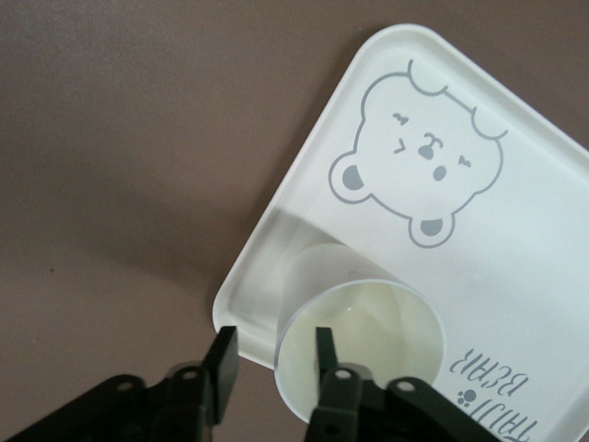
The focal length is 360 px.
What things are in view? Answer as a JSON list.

["cup", "tray", "table", "gripper"]

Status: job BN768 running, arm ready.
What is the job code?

BN768

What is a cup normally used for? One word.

Drinking

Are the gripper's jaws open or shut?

Open

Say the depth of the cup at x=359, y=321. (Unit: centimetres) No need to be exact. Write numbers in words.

twenty-three centimetres

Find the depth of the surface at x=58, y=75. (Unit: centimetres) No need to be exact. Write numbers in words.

nineteen centimetres

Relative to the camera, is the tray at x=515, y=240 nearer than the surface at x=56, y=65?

no

